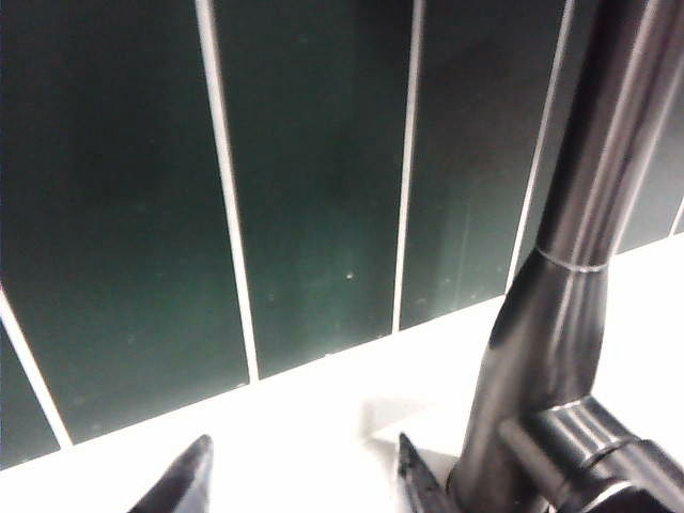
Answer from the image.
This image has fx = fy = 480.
**How far ahead along the tool axis is the faucet near x=545, y=448 from the TCP (centimeters)? Roughly is fine.**
Looks like 5 cm.

**aim check on the faucet near x=545, y=448, tolerance 4 cm**
nope

